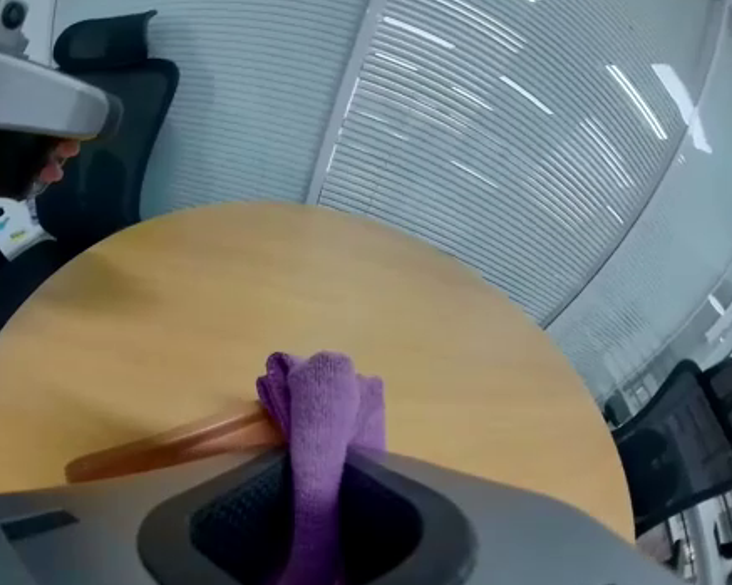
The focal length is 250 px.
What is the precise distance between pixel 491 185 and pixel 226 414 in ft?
2.895

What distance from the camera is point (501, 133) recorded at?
0.661 metres

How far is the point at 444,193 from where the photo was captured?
0.771 meters

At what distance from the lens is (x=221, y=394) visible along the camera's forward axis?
6.98 inches

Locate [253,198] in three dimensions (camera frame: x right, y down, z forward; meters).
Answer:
(-0.356, -0.317, 0.761)

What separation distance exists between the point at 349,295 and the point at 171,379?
25.5 centimetres

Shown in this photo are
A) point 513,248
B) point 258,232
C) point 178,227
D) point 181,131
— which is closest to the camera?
point 178,227

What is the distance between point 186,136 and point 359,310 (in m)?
0.800

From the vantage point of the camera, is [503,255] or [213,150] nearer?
[213,150]

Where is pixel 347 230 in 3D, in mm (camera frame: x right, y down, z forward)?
(-39, -140, 567)

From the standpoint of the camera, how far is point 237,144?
2.167ft

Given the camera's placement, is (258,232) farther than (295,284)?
Yes

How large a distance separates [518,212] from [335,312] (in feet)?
2.550

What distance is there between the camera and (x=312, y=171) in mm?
733

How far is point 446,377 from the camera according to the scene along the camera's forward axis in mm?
320

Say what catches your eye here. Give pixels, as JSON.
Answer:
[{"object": "purple cloth", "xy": [317, 404]}, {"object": "box", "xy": [161, 445]}]

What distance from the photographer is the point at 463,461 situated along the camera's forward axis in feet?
0.751

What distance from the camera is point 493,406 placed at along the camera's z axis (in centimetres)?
31.8
